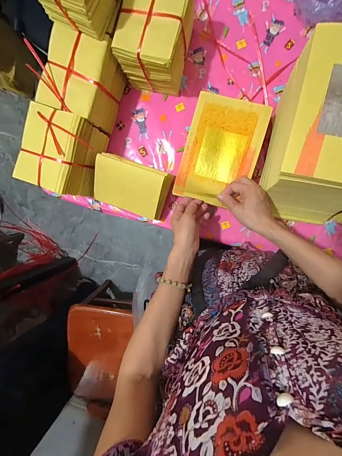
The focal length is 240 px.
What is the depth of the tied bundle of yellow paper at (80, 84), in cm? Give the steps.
Edge pixels: (107, 37), (82, 117)
Physical size ≈ 19.2 cm
Apparent size = √((107 - 82)² + (117 - 37)²) = 84 px
Depth = focal length · physical size / apparent size = 240 · 19.2 / 84 = 54.9 cm
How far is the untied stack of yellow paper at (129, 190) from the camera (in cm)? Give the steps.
Edge pixels: (94, 174), (166, 199)
Physical size ≈ 18.0 cm
Apparent size = √((166 - 94)² + (199 - 174)²) = 76 px
Depth = focal length · physical size / apparent size = 240 · 18.0 / 76 = 56.8 cm
